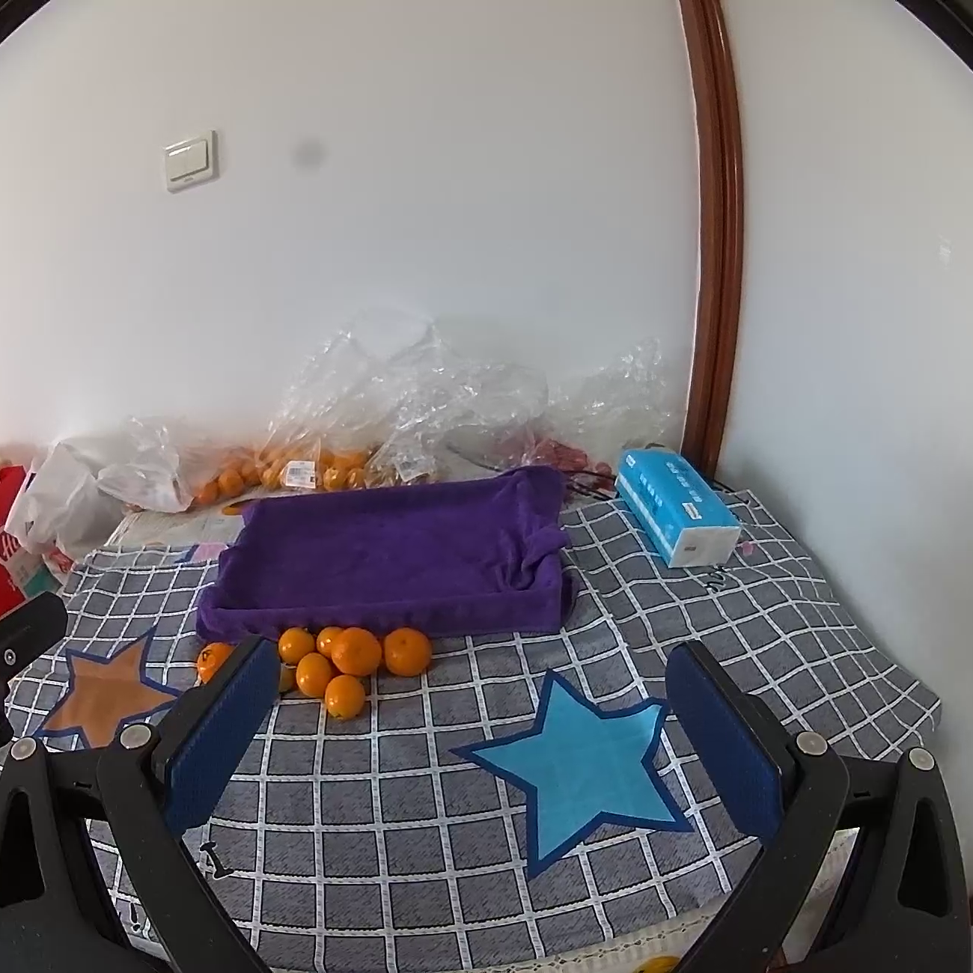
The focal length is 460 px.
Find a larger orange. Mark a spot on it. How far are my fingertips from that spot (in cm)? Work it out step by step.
Where the fingertips would meet: at (476, 637), depth: about 12.9 cm
Larger orange: at (357, 653), depth: about 34.1 cm
Forward = object depth - fingertip depth = 34.1 - 12.9 = 21.2 cm
Right of the fingertips: about -9.1 cm
Down from the fingertips: about 7.6 cm
Distance = sqrt(forward^2 + right^2 + down^2) = sqrt(21.2^2 + (-9.1)^2 + 7.6^2) = 24.3 cm
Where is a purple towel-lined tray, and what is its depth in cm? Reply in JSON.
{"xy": [440, 559], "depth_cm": 48.2}
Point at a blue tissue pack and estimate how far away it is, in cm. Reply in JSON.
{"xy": [677, 508], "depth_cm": 44.4}
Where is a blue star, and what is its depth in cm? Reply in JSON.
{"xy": [581, 765], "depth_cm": 28.4}
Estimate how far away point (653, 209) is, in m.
0.554
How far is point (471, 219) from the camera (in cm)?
55.1
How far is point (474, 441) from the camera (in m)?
0.583
